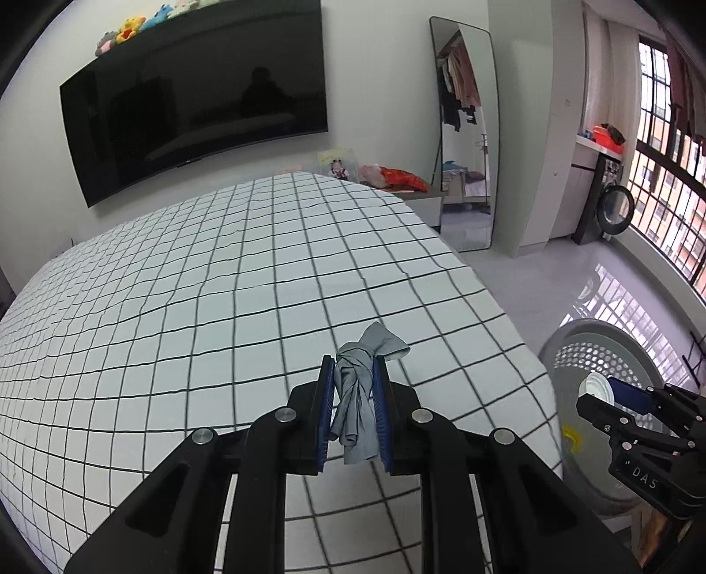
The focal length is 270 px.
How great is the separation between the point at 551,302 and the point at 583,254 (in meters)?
0.90

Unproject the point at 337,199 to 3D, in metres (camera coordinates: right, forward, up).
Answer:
(-0.028, 0.453, 0.168)

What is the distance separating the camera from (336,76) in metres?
0.98

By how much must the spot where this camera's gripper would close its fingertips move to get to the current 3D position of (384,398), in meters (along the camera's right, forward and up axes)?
(0.010, -0.045, 0.001)

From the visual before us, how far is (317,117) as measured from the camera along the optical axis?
107.8 centimetres

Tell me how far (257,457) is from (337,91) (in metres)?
1.42

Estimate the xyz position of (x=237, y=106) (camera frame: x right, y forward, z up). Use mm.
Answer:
(-526, 921, 857)

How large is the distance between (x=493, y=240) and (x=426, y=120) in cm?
91.9

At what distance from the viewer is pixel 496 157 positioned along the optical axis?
131.4 cm

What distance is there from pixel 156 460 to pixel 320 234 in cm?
33.0

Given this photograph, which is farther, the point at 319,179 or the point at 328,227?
the point at 319,179

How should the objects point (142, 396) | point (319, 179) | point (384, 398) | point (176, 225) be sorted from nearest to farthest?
point (384, 398), point (142, 396), point (176, 225), point (319, 179)

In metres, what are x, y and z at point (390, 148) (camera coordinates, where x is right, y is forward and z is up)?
(0.204, 1.311, 0.802)

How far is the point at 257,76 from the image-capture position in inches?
33.61

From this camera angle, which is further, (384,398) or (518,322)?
(518,322)

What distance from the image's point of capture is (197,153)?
1.00 meters

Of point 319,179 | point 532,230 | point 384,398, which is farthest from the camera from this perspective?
point 532,230

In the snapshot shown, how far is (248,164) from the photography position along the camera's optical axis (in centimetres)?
117.2

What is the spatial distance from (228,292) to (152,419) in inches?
6.47

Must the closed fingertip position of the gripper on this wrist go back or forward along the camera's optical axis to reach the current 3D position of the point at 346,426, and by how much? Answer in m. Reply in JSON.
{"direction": "back", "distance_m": 0.034}

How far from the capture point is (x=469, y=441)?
0.215ft

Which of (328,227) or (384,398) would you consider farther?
(328,227)

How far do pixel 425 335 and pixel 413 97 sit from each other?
1.42 m

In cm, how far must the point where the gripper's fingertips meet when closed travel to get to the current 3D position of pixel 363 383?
2.2

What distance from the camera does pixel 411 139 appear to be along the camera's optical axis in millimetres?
1291

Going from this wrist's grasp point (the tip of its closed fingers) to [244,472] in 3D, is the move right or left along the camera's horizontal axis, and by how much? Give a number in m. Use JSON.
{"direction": "left", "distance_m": 0.026}

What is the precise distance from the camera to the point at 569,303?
1223 mm
